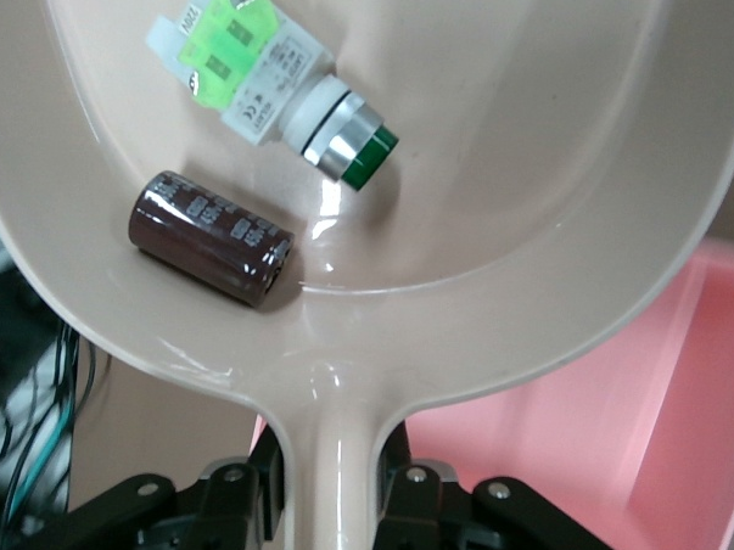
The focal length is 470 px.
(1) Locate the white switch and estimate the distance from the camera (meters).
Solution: (276,84), 0.166 m
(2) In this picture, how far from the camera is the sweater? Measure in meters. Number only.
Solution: not in the image
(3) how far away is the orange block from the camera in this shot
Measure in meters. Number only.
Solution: not found
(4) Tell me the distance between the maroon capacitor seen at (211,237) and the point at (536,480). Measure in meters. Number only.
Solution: 0.376
